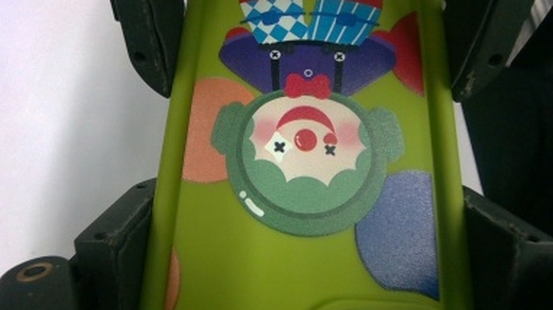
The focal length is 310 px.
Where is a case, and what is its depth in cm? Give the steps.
Location: (301, 239)
Opposite edges: (159, 173), (459, 173)
Size in the image = 459 − 159 = 300 px
Physical size ≈ 6.3 cm
Depth = focal length × physical size ÷ size in the image = 310 × 6.3 ÷ 300 = 6.5 cm
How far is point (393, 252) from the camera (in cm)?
6.1
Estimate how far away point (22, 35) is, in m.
0.216
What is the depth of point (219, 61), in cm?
7.4
